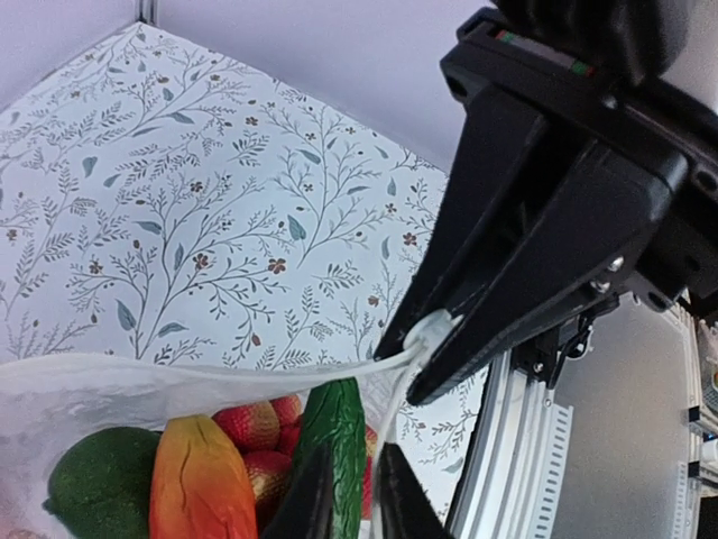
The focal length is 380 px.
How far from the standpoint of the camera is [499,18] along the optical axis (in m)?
0.09

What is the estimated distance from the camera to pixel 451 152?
56.7cm

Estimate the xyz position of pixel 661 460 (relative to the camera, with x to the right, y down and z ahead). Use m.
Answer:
(0.497, 0.319, 0.426)

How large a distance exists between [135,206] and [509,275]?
380mm

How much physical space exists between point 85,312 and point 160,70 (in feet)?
1.19

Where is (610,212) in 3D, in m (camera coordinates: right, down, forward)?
(0.052, -0.010, 0.066)

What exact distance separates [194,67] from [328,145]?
236 millimetres

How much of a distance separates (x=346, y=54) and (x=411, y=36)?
0.332 ft

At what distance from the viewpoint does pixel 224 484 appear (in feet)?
0.41

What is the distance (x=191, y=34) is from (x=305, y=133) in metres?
0.31

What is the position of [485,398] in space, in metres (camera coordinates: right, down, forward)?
(0.141, 0.146, 0.385)

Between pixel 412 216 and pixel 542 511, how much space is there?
38.9 centimetres

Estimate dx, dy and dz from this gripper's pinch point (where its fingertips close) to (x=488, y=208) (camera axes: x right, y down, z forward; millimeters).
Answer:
(31, -65, -9)

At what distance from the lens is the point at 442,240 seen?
0.302ft

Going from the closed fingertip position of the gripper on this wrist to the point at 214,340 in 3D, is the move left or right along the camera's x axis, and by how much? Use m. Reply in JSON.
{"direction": "left", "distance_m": 0.125}

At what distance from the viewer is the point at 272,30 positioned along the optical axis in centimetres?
49.7

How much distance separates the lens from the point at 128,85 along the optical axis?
1.367ft

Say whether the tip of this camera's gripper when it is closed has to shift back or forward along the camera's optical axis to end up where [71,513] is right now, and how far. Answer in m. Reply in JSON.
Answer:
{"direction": "forward", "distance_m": 0.021}

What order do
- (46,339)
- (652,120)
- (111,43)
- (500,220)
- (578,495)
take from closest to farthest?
(652,120) → (500,220) → (46,339) → (578,495) → (111,43)

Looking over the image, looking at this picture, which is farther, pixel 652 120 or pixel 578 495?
pixel 578 495

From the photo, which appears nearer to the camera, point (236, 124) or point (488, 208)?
point (488, 208)

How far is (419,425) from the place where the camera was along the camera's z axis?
0.34 m

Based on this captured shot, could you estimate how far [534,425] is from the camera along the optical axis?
384mm

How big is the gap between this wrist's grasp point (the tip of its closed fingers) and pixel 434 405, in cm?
29.0

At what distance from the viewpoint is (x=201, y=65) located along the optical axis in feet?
1.57

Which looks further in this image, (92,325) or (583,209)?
(92,325)

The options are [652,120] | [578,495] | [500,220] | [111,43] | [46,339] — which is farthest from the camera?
[111,43]
